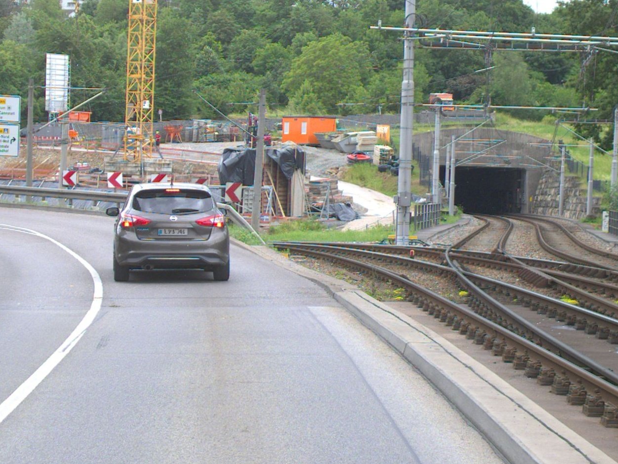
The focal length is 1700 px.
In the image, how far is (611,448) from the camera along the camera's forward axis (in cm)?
1055

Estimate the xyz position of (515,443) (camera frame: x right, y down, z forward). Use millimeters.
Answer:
(1174, 1192, 9687)

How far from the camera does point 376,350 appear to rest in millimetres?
15817

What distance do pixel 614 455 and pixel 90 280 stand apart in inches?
656

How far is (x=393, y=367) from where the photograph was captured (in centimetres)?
1431

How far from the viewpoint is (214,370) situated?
13940mm

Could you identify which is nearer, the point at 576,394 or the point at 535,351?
the point at 576,394

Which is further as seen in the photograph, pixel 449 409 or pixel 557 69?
pixel 557 69

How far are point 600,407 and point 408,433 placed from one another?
6.65ft

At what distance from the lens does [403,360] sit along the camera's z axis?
14886 mm

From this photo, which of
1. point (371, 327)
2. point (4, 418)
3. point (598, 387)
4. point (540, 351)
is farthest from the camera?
point (371, 327)

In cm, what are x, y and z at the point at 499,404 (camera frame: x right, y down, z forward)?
(123, 110, 1097)

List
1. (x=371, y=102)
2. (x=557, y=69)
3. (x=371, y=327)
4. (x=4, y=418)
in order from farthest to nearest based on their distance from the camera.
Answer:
1. (x=371, y=102)
2. (x=557, y=69)
3. (x=371, y=327)
4. (x=4, y=418)

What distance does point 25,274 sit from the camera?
27567mm

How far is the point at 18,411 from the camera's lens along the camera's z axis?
11224 millimetres

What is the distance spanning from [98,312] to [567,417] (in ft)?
30.1

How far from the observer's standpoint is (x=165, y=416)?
11114 mm

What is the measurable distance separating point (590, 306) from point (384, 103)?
33522 millimetres

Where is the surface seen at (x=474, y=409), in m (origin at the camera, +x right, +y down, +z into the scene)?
(1.11, 1.18, 11.41)

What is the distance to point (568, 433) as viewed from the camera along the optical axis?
991 cm

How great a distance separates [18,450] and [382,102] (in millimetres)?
47508

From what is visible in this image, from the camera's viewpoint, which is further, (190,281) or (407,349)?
(190,281)

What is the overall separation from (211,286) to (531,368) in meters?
10.5
